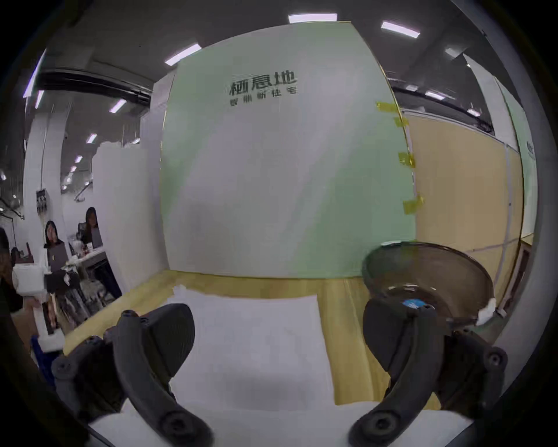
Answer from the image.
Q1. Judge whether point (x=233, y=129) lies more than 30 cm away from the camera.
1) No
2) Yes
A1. 2

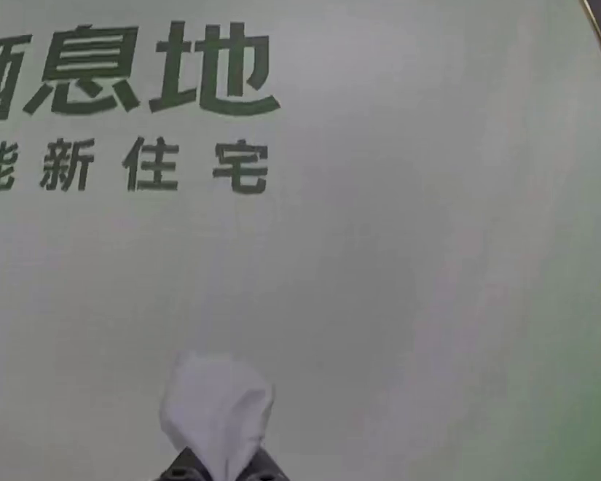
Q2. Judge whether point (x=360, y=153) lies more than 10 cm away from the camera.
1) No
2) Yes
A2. 2

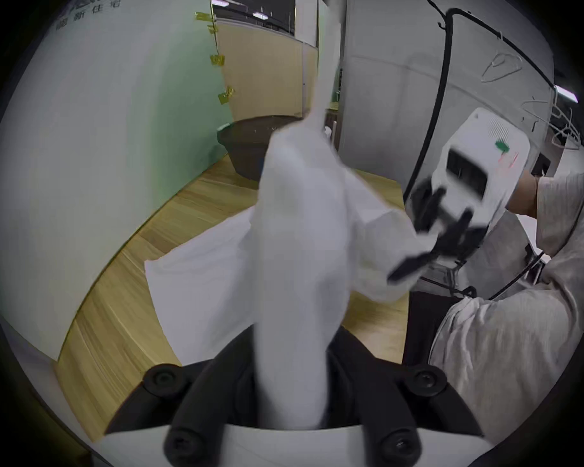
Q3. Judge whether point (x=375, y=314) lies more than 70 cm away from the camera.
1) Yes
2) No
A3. 2

